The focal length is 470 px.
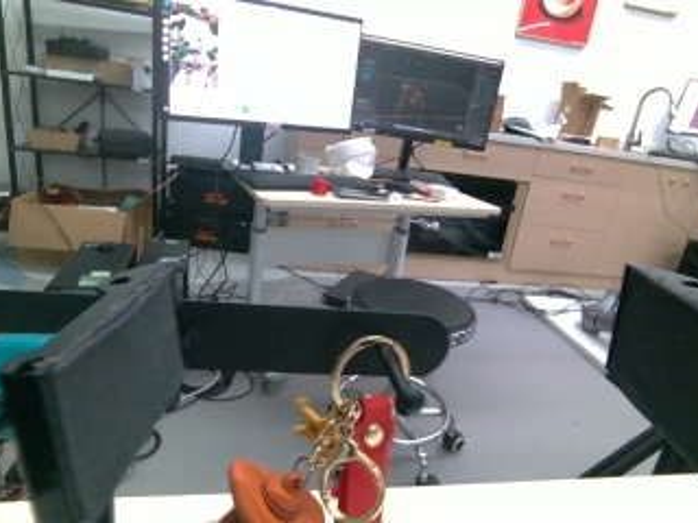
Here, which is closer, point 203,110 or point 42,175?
point 203,110

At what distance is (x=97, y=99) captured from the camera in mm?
2651

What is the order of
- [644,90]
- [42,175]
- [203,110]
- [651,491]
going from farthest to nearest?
[644,90], [42,175], [203,110], [651,491]

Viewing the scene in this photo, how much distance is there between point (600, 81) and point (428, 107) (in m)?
1.94

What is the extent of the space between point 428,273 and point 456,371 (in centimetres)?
94.2

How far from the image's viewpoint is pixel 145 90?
2454 millimetres

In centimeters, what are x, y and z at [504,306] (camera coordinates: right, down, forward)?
(82.4, 23.7, 250.3)

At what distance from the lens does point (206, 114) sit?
4.627ft

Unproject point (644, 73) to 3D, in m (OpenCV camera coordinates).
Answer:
(1.894, -1.210, 3.007)

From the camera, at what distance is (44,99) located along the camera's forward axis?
2610mm

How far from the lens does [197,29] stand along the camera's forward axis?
4.352 feet

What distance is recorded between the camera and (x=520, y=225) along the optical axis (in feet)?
8.64

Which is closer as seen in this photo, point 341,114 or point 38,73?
point 341,114

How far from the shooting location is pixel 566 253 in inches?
108.05

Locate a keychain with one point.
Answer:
(350,458)

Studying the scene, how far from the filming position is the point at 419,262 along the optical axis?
263.9 cm

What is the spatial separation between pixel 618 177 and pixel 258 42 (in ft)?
7.13

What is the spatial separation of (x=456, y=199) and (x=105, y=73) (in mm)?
1978
